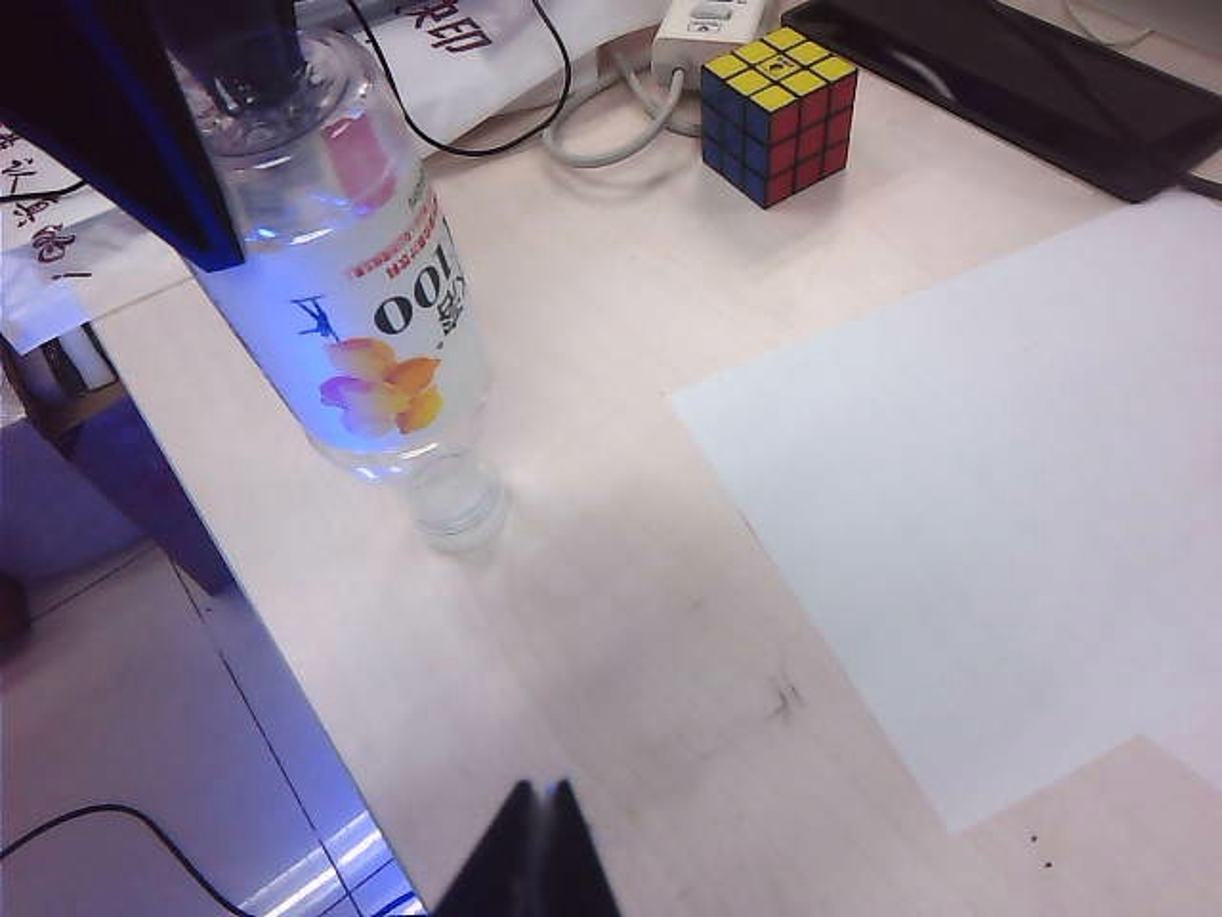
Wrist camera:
> Ignore everything else; how wide is the coloured puzzle cube at (774, 96)?
0.089 meters
> Which of these is closer to the viewer: the coloured puzzle cube at (774, 96) or the white paper at (978, 472)?
the white paper
